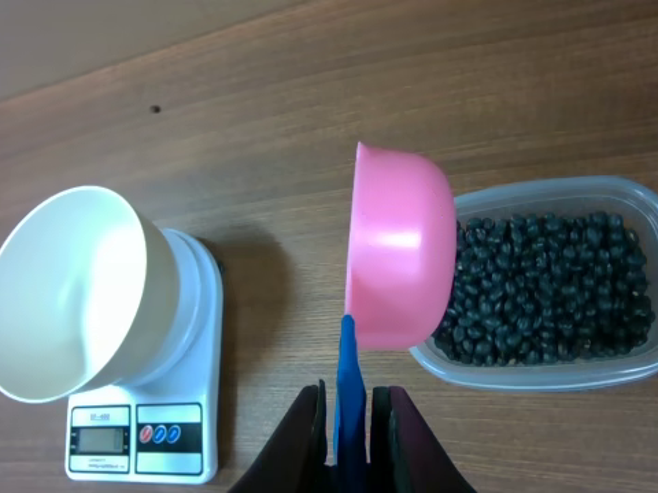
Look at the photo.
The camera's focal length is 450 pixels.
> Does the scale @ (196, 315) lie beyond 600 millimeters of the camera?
No
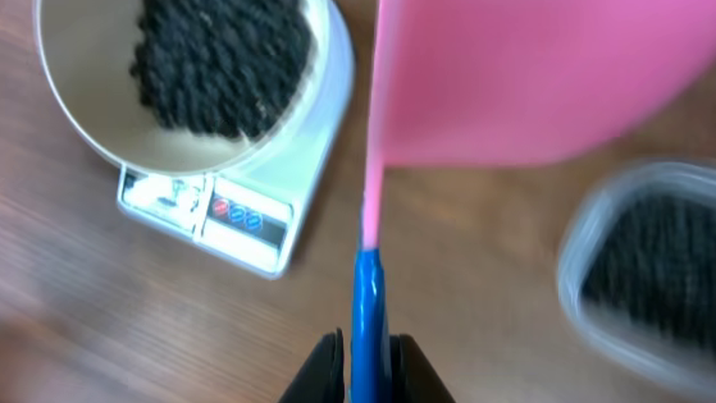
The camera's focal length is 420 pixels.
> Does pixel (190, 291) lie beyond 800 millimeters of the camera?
No
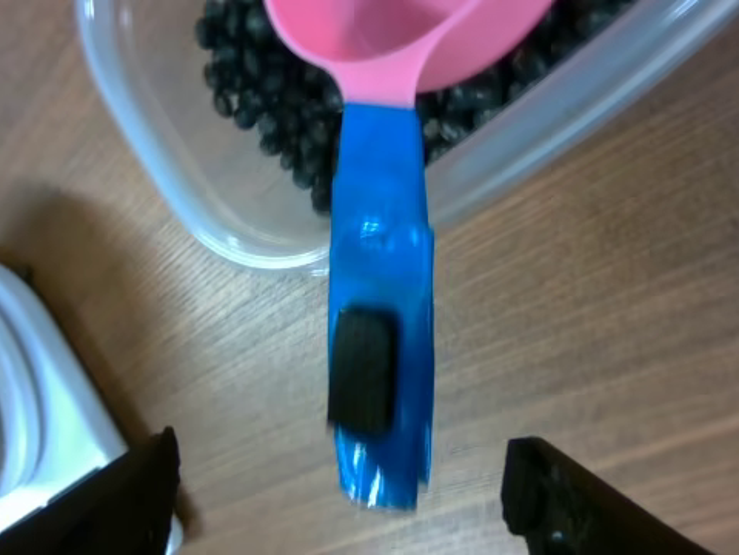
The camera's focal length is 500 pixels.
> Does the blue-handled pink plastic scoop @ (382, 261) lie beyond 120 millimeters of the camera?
No
